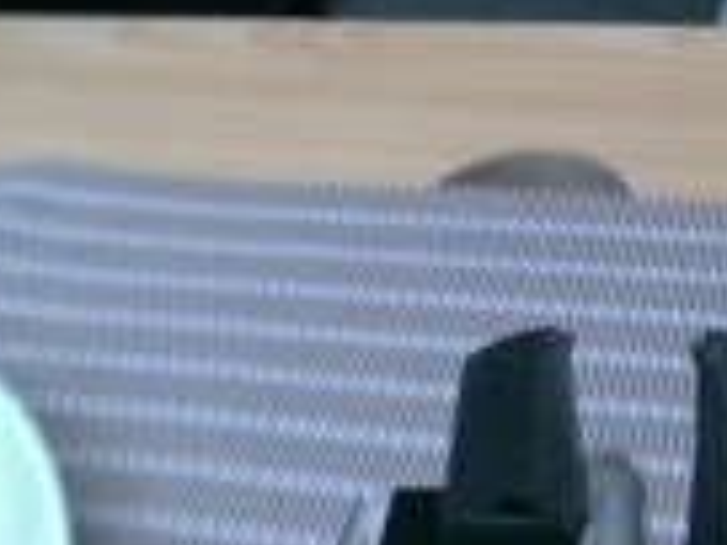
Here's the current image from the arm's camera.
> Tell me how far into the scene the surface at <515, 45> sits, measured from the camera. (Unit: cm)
31.7 centimetres
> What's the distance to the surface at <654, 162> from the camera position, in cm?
26.4 centimetres
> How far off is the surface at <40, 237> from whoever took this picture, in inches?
11.4 inches
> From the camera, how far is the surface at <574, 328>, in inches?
8.9 inches
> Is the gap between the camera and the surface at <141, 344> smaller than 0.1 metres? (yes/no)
no
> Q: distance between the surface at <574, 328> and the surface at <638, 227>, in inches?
1.3 inches
